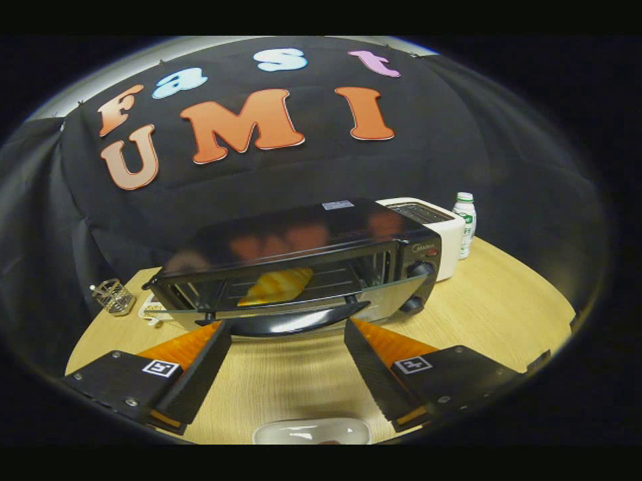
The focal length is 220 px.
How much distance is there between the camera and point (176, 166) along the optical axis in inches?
22.33

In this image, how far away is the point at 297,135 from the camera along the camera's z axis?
0.596 meters

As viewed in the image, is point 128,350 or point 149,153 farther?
point 149,153

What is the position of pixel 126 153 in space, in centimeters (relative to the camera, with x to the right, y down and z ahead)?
(-68.2, -38.4, 49.3)

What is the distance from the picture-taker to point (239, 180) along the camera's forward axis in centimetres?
63.2

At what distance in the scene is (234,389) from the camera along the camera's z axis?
0.224 metres

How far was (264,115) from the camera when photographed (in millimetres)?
547

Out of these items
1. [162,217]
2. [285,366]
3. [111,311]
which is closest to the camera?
[285,366]

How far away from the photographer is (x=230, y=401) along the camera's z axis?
0.202m

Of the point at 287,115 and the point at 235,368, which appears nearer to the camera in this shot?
the point at 235,368

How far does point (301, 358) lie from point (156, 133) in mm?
835

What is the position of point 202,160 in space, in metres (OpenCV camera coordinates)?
(-0.362, -0.300, 0.580)

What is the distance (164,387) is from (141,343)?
458 millimetres

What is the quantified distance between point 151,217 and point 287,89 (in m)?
0.703

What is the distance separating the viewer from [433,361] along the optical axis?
0.079m

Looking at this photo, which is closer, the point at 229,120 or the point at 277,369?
the point at 277,369

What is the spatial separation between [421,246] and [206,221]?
2.218 ft

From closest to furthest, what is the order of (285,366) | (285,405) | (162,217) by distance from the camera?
(285,405) < (285,366) < (162,217)

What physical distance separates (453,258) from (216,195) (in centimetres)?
69.0

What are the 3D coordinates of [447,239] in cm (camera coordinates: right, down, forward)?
(24.0, -0.5, 36.6)

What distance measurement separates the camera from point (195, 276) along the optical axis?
0.221 m

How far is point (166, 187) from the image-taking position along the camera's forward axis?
59.4cm

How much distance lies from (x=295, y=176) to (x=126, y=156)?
646 mm
